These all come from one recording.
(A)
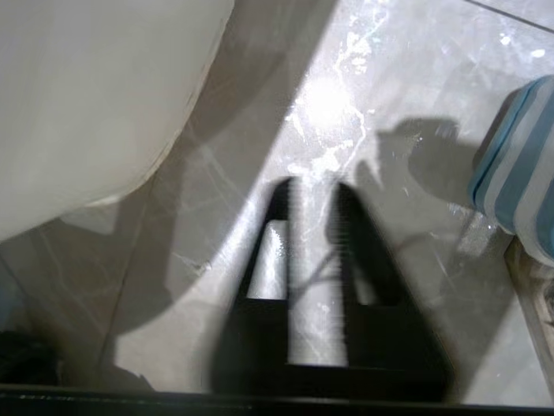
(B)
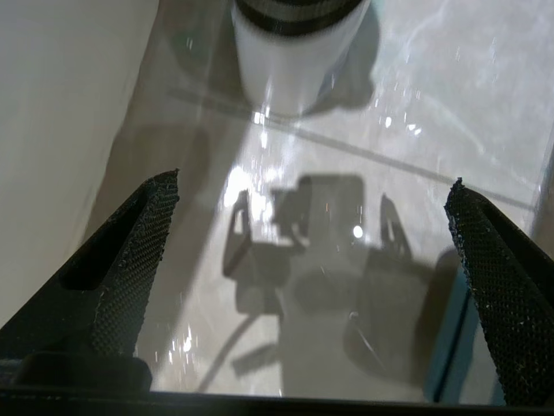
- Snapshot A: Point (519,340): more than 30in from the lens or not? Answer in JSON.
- {"value": false}
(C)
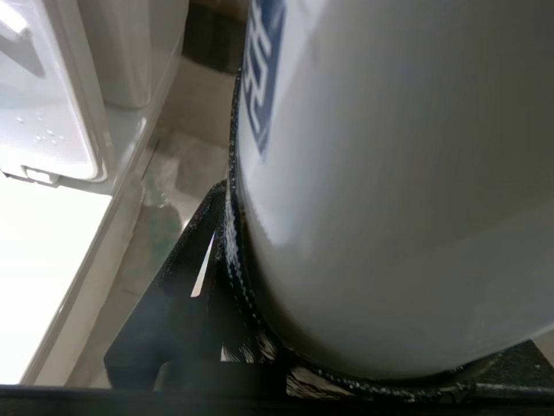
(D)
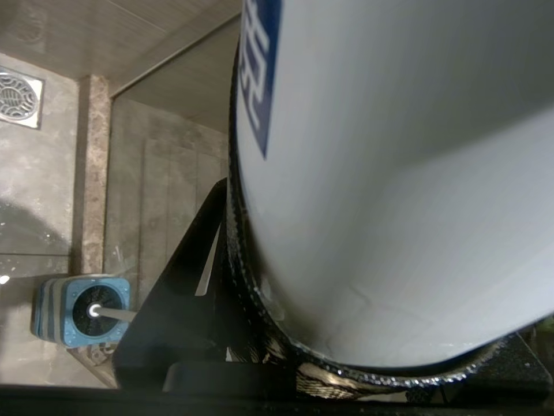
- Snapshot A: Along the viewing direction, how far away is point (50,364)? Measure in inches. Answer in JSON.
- {"value_in": 16.8}
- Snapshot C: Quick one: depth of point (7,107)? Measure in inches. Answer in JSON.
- {"value_in": 10.3}
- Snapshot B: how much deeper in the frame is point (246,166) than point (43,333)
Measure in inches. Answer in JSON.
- {"value_in": 8.5}
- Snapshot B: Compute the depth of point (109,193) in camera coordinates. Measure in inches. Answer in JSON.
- {"value_in": 10.9}
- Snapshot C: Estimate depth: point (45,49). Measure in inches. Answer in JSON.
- {"value_in": 8.4}
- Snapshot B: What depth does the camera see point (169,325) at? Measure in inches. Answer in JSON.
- {"value_in": 10.8}
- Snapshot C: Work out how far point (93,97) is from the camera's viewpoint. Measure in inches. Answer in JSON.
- {"value_in": 10.1}
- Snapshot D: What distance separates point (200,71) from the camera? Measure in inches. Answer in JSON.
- {"value_in": 29.0}
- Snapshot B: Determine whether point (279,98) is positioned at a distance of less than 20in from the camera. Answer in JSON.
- {"value": true}
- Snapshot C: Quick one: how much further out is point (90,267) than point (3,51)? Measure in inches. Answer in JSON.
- {"value_in": 5.2}
